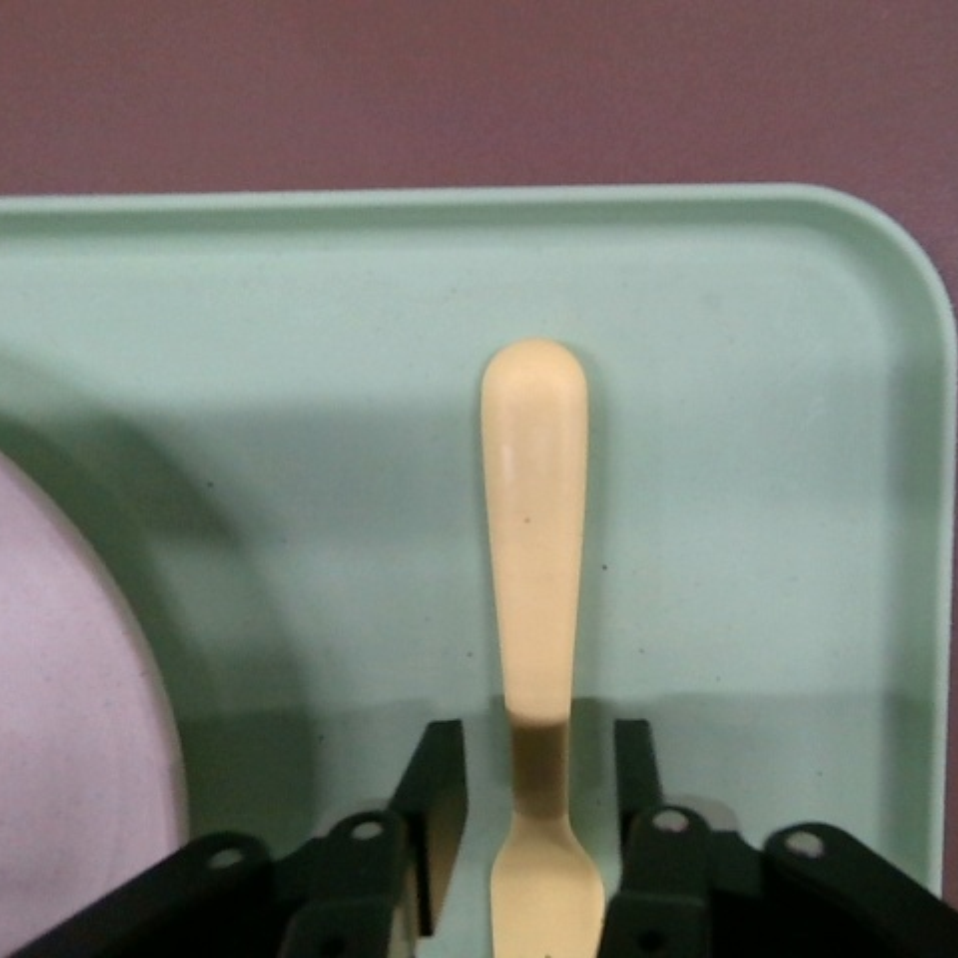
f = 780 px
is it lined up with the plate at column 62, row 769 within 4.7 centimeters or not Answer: No.
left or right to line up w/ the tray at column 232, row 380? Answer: That's left.
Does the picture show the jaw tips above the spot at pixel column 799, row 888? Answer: Yes.
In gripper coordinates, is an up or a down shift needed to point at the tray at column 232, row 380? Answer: Move the gripper up.
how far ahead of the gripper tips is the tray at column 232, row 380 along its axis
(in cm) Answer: Looks like 0.9 centimeters.
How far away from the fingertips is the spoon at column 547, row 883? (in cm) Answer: My estimate: 2.4 centimeters.
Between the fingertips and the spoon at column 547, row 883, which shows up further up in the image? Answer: The fingertips are further up in the image.
